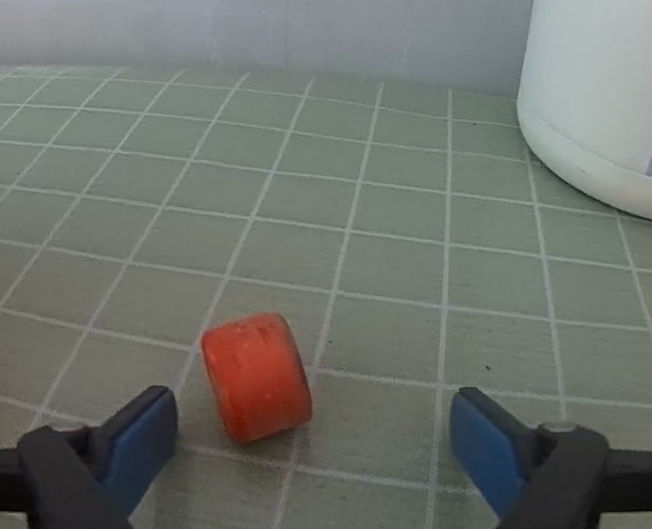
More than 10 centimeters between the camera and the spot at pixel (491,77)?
Yes
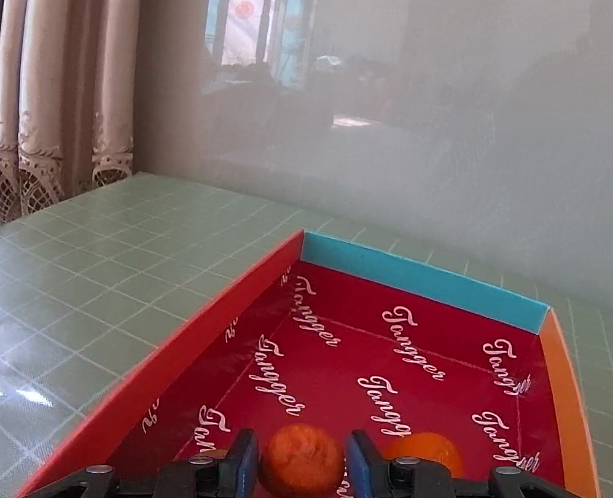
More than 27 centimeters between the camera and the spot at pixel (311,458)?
No
